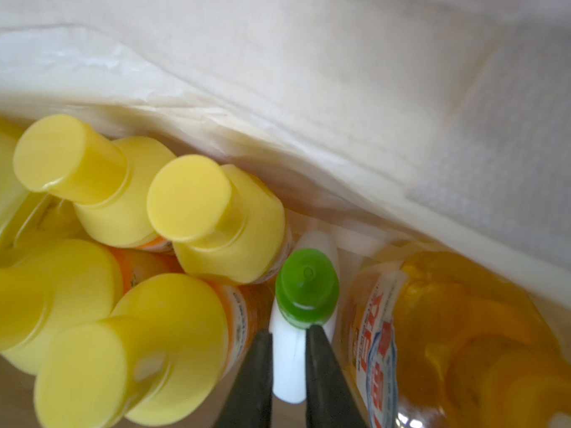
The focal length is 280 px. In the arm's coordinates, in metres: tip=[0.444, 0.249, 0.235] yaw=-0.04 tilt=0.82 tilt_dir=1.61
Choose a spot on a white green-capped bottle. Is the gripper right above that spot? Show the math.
White green-capped bottle: pixel (290, 368)
Spot straight below the gripper: (296, 330)
Gap right in the image: about -0.004 m
Gap up in the image: about -0.017 m
Image right, in the arm's axes = (cos(yaw), sin(yaw)) = (cos(-0.04), sin(-0.04)) = (0.999, -0.040)
Image up, in the arm's axes = (-sin(yaw), cos(yaw)) = (0.040, 0.999)
Move = gap right * image right + gap up * image up = -0.004 * (0.999, -0.040) + (-0.017) * (0.040, 0.999) = (-0.005, -0.017) m
Target = tip + move = (0.444, 0.249) + (-0.005, -0.017) = (0.439, 0.232) m
Distance to move = sqrt((-0.005)^2 + (-0.017)^2) = 0.018 m
Lined up (within 0.02 m)? 0.018 < 0.02, so yes
